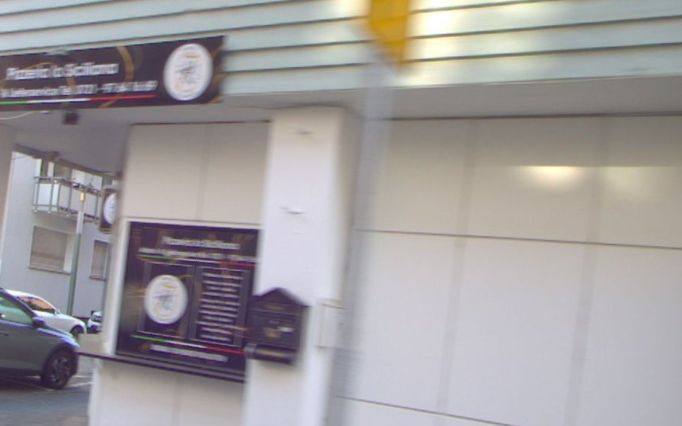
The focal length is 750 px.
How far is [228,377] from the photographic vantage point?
5558 millimetres

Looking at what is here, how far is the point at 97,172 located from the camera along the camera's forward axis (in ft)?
29.0

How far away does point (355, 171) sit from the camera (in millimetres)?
5481

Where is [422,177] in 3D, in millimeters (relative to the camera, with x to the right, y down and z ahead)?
(512, -214, 5162)

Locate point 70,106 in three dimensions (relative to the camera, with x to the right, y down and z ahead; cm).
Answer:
(-212, -82, 575)

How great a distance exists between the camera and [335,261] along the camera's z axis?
523cm

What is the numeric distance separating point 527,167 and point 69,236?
892 inches

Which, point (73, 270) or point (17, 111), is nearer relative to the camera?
point (17, 111)

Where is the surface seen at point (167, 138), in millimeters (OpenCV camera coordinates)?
(-1438, -598, 6126)

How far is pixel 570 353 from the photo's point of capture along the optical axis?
4854 millimetres

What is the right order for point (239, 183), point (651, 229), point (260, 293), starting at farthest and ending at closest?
point (239, 183) → point (260, 293) → point (651, 229)

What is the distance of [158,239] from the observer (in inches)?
236

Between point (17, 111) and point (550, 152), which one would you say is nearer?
point (550, 152)

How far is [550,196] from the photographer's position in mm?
5082

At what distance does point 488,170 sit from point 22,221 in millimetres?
20618

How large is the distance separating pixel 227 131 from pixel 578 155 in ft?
8.28

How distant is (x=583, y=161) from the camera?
5.04 metres

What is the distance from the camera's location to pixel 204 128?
6.04 m

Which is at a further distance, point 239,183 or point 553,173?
point 239,183

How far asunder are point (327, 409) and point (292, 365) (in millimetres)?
528

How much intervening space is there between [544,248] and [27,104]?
13.3ft

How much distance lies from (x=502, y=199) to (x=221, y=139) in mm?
2190

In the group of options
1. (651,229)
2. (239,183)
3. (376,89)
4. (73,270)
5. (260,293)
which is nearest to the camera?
(376,89)
